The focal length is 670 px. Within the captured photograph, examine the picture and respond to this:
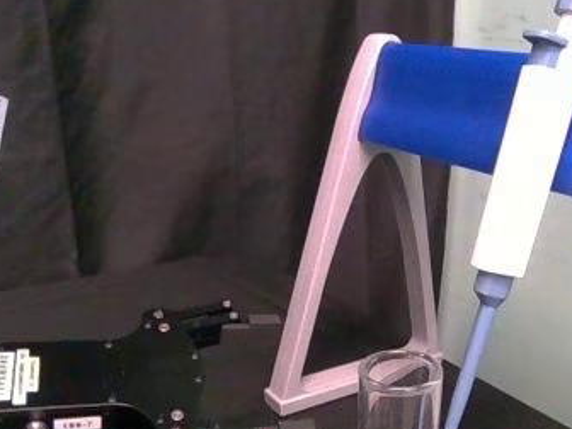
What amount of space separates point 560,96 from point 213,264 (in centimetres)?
53.2

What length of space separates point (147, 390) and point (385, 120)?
0.771 ft

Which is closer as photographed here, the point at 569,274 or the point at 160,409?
the point at 160,409

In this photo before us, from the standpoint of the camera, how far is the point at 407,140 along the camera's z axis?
42.9cm

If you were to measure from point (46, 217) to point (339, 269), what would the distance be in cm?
39.6

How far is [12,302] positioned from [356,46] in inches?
18.94

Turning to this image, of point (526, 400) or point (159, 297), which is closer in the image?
point (159, 297)

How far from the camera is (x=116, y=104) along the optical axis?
0.72m

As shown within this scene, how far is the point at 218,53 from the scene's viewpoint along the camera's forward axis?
0.75 meters

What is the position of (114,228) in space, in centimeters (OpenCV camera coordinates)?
(-18.6, 1.7, 75.4)

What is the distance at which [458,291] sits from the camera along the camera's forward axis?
97.3 cm

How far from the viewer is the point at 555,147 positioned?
31.8 cm

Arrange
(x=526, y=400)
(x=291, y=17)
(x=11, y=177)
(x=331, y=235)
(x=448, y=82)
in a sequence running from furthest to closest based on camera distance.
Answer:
(x=526, y=400) > (x=291, y=17) > (x=11, y=177) > (x=331, y=235) > (x=448, y=82)

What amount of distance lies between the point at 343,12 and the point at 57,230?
40.7 centimetres

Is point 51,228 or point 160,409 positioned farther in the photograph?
point 51,228

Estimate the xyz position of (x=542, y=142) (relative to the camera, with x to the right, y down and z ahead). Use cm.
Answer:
(12.3, -3.5, 31.6)

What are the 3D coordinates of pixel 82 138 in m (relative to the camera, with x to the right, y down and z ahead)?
(-0.206, -0.076, 0.709)

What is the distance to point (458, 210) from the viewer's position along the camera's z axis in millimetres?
946

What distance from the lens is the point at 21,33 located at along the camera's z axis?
65.1 cm

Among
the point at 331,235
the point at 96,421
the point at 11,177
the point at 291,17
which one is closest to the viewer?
the point at 96,421

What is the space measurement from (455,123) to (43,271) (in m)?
0.50

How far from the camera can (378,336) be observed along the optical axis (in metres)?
0.63

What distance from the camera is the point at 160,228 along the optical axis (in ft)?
2.55
